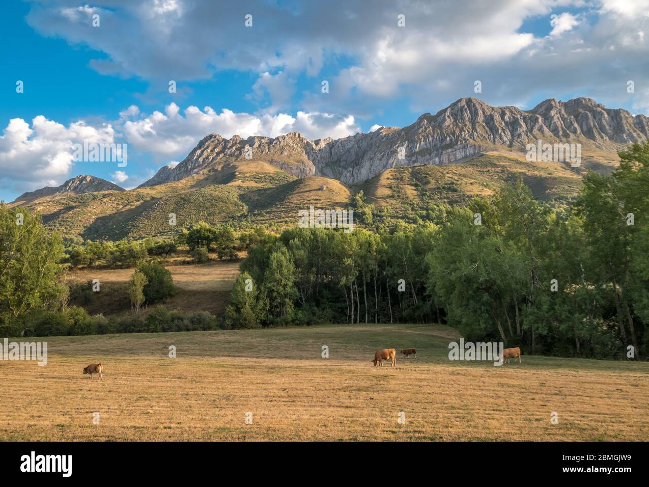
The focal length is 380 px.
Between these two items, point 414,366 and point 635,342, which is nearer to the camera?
point 414,366

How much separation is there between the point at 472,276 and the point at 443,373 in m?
11.9

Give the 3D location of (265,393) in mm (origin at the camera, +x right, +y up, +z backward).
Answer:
(-2201, -5595, -14272)

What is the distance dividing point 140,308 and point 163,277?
17.7 ft

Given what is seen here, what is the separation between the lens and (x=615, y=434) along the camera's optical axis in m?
9.35

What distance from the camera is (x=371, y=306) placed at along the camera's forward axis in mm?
60035

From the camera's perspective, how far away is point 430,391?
14.3 meters

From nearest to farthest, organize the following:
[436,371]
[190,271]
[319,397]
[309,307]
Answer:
1. [319,397]
2. [436,371]
3. [309,307]
4. [190,271]

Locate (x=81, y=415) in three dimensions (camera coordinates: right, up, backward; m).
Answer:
(-7.31, -5.18, -11.52)

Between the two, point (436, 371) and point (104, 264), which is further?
point (104, 264)

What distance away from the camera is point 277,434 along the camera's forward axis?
9440mm

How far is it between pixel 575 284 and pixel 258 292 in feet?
115

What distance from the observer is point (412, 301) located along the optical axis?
58.7 meters

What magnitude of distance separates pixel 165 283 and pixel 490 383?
51350 mm

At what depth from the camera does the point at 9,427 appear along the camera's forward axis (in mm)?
10403

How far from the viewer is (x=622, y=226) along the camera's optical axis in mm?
27474

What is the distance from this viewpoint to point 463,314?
2952cm

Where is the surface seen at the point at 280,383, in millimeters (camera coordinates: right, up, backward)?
(-1880, -5941, -16255)

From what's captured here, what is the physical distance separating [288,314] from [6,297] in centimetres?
2956

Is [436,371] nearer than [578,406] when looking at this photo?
No

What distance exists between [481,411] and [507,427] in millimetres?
1618

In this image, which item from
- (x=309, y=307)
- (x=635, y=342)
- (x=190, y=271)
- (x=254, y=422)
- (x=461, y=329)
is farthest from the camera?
(x=190, y=271)

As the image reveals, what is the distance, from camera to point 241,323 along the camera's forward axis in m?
46.6
